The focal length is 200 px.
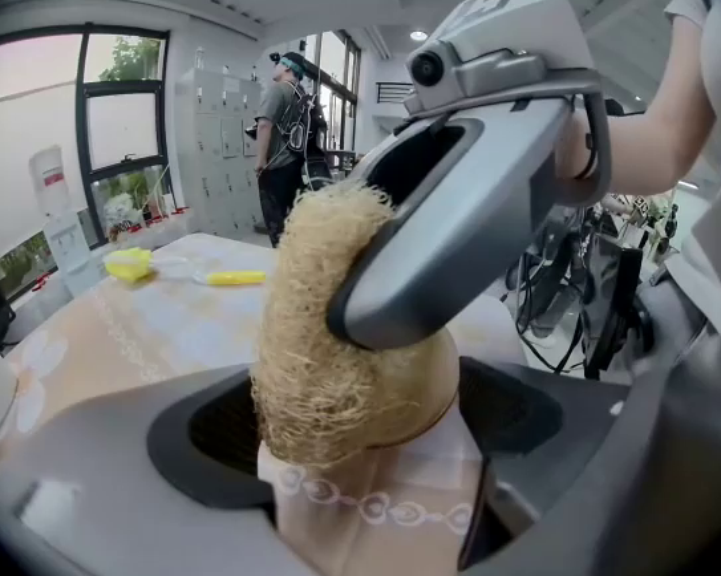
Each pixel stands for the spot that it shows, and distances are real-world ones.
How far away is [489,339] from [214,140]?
252.4cm

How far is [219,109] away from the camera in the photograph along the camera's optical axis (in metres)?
1.277

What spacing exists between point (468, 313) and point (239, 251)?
13.75 inches

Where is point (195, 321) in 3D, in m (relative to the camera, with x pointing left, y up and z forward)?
(0.170, -0.039, 0.174)

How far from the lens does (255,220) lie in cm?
235.6

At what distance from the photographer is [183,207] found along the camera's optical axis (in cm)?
169.0

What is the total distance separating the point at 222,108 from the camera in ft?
4.239

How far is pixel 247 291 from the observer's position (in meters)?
0.222

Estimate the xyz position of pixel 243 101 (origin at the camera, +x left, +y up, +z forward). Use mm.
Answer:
(1319, 2007, 1447)

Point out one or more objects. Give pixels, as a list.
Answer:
- scrubber (314, 327)
- bowl (426, 386)

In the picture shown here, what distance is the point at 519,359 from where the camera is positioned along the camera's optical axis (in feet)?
0.542

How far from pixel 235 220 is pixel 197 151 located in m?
0.892

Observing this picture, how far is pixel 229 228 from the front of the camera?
2.020 meters

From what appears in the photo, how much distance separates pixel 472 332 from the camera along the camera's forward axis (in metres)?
0.194
